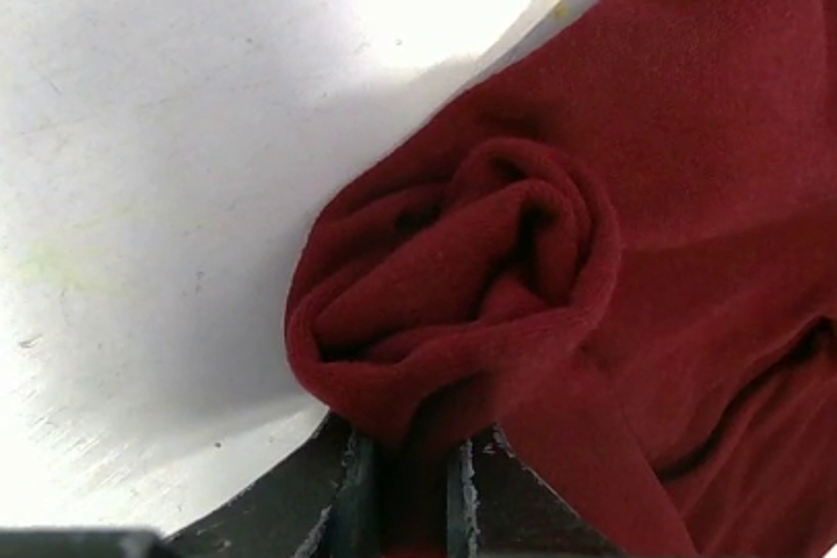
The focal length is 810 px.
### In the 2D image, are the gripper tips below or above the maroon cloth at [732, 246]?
below

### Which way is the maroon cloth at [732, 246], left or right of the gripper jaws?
right

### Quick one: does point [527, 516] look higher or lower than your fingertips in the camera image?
lower

